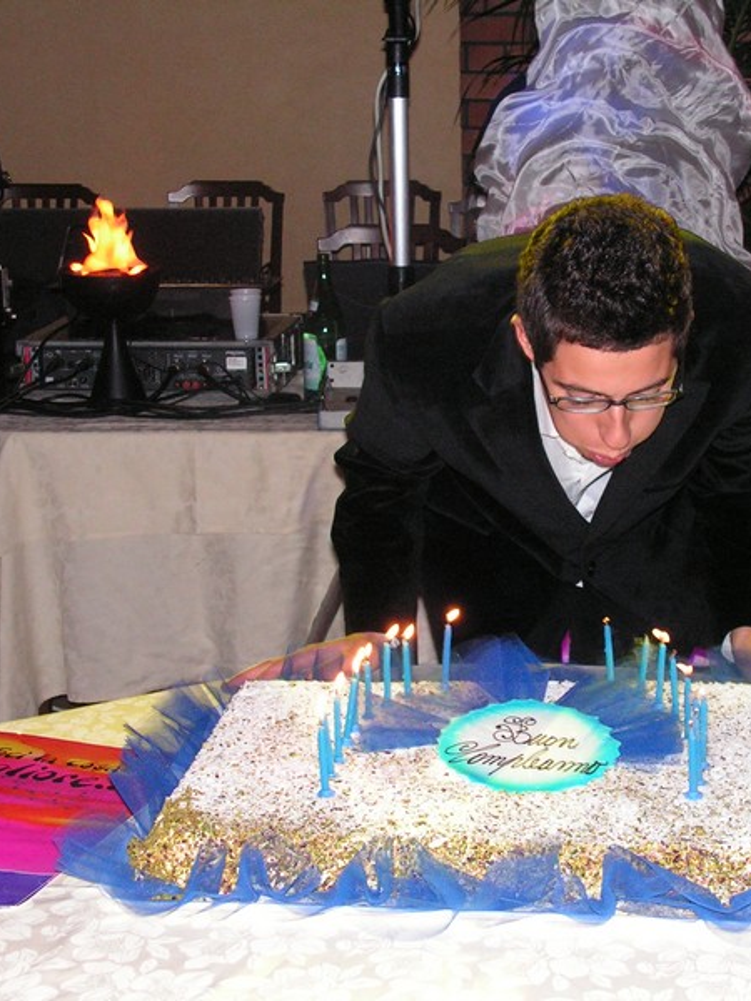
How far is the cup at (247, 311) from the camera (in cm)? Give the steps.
Endpoints: (245, 286), (245, 342)
Real span ≈ 11.3 cm
Apparent span = 342 - 286 = 56 px
Focal length ≈ 2040 px
Distance from the camera = focal length · real span / apparent span = 2040 · 11.3 / 56 = 411.6 cm
